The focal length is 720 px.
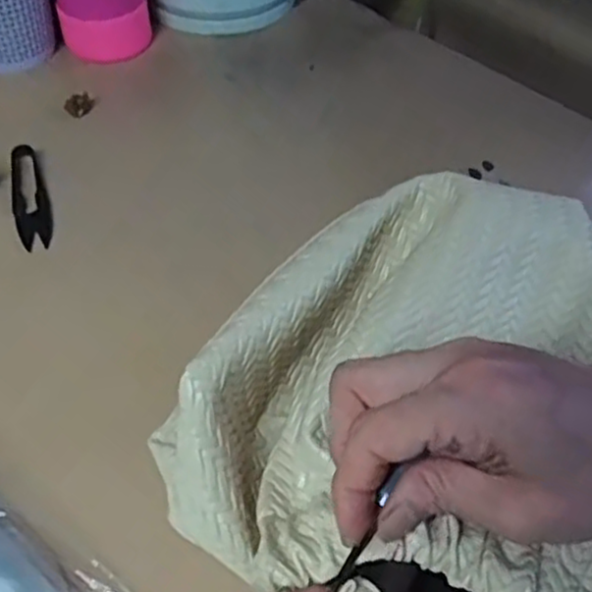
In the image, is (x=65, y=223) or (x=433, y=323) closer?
(x=433, y=323)

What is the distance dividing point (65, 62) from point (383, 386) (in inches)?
19.72

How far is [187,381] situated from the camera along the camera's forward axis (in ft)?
1.00

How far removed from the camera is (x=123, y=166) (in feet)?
1.75

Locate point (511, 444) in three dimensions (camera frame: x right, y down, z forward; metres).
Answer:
(0.070, 0.047, 0.233)

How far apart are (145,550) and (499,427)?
20.6cm

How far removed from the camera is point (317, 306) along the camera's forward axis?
0.35 m

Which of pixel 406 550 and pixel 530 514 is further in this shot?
pixel 406 550

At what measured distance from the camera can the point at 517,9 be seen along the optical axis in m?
0.74

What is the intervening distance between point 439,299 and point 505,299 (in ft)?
0.13

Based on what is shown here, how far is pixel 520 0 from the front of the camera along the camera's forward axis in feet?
2.44

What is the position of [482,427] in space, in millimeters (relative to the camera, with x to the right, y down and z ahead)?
(61, 42, 234)

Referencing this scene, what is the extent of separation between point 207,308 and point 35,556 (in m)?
0.17

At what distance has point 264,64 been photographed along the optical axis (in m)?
0.64

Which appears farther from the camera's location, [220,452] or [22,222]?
[22,222]

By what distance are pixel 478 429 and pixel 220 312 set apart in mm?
243

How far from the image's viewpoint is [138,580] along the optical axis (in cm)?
35.3

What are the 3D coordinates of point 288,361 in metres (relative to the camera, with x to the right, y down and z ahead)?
(-0.004, 0.032, 0.360)

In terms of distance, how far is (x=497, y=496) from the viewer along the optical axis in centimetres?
24.4

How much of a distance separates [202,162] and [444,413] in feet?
1.14

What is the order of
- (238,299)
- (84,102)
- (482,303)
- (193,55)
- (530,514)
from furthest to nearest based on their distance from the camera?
(193,55) → (84,102) → (238,299) → (482,303) → (530,514)

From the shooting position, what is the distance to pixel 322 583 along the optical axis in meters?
0.27

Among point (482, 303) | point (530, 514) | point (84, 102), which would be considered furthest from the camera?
point (84, 102)
